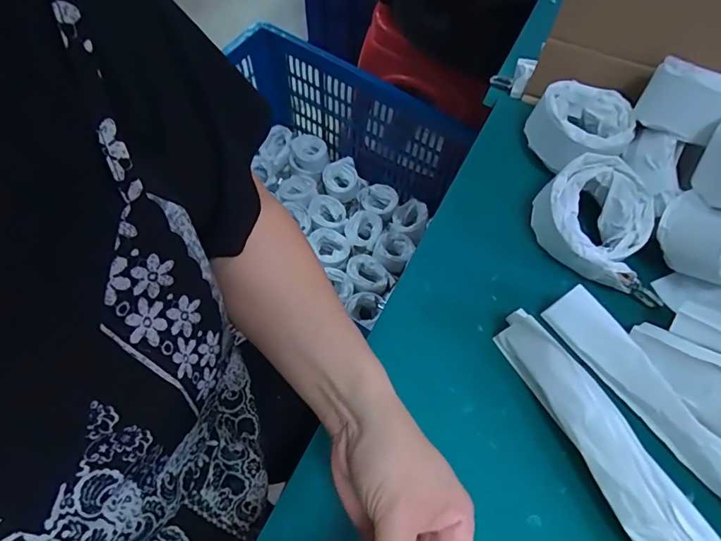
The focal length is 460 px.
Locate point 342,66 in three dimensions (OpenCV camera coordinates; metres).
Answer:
(-0.040, -0.450, 1.023)

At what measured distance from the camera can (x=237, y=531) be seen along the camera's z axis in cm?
41.5

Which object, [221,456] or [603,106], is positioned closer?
[221,456]

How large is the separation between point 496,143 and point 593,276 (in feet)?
0.64

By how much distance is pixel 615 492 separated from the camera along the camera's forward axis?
1.080 feet

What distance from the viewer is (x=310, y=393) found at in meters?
0.31

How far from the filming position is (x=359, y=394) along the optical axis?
0.936 feet

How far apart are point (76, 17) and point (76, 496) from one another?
0.723 feet

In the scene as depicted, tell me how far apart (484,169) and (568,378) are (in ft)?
0.83

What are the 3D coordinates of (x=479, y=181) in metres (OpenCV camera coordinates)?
(0.130, -0.098, 0.508)

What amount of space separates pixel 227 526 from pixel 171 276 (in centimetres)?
27.7

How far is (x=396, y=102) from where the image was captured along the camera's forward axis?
99.4cm

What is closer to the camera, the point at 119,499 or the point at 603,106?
the point at 119,499

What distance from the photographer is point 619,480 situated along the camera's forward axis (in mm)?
328

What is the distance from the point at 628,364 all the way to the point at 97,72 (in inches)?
15.58

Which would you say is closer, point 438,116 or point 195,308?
point 195,308

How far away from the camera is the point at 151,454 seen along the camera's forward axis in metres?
0.27

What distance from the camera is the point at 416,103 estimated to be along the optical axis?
0.96m

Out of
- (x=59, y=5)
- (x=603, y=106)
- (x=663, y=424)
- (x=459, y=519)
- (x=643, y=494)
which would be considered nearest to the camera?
(x=59, y=5)

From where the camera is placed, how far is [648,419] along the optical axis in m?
0.37

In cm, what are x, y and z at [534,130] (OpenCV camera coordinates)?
(17.7, -14.3, 47.3)

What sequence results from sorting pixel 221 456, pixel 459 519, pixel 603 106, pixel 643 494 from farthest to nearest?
pixel 603 106, pixel 221 456, pixel 643 494, pixel 459 519

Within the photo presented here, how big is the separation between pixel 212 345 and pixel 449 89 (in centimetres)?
85.9
